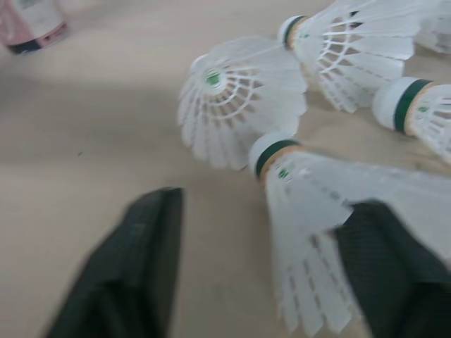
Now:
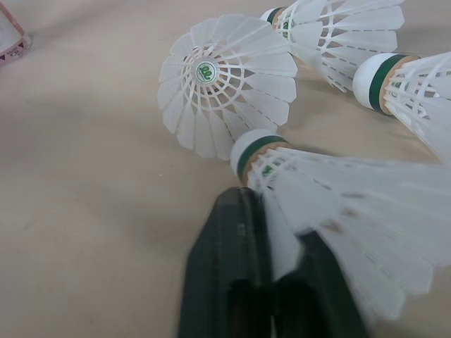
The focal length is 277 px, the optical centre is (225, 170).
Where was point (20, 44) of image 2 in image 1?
[63, 26]
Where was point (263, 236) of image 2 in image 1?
on the gripper
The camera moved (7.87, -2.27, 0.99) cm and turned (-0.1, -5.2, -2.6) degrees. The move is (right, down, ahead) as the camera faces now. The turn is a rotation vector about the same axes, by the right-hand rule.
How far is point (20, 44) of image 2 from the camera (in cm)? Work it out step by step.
In image 1: (63, 26)
Lens distortion: small
Corrected for the turn = (63, 26) rotated by (0.1, 5.2, 2.6) degrees = (101, 26)
Parallax in x = 101 - 20 = 81 px
Pixels from centre = 101 - 225 = -124 px
Depth = (focal length × move right - pixels from centre × move ahead) / parallax = (277 × 7.87 - (-124) × 0.99) / 81 = (2179.99 - (-122.76)) / 81 = 2302.75 / 81 = 28.4 cm
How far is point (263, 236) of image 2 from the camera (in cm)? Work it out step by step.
In image 1: it moves with the camera, so can't triangulate
Estimated depth ≈ 6.7 cm
